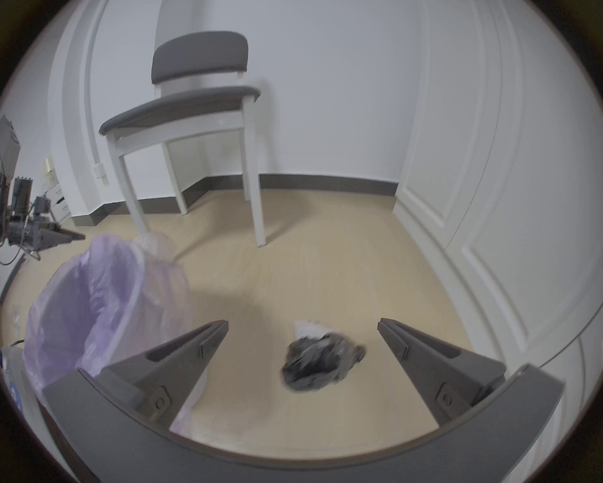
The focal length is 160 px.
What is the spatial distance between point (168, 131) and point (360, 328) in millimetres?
604

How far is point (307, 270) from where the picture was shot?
0.453 m

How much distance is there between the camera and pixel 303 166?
0.842 meters

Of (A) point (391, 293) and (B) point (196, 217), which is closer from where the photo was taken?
(A) point (391, 293)

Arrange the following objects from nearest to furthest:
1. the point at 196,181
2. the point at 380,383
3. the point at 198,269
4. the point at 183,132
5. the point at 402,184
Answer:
the point at 380,383, the point at 183,132, the point at 198,269, the point at 402,184, the point at 196,181

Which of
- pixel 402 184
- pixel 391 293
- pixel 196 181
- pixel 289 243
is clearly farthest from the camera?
pixel 196 181

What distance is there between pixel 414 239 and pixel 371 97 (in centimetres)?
69.9

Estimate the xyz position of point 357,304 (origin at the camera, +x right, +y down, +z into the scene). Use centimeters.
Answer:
(14.1, 15.1, 36.9)

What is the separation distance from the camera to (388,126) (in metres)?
0.669

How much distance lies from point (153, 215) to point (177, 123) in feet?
2.316

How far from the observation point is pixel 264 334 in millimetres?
310

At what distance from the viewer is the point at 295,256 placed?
0.497 meters

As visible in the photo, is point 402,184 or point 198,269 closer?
point 198,269

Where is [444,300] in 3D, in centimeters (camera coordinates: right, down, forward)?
(41.8, 16.9, 35.7)

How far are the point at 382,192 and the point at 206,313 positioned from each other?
103.0 cm

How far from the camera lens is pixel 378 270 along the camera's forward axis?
1.496ft

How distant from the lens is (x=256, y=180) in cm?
40.5

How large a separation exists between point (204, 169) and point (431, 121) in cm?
112.7

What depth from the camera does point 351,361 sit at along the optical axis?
0.194 metres

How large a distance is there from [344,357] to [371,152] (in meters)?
0.921

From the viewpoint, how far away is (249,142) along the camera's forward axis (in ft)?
1.108

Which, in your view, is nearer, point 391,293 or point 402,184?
point 391,293

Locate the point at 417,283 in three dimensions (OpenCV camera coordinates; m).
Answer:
(0.350, 0.123, 0.413)
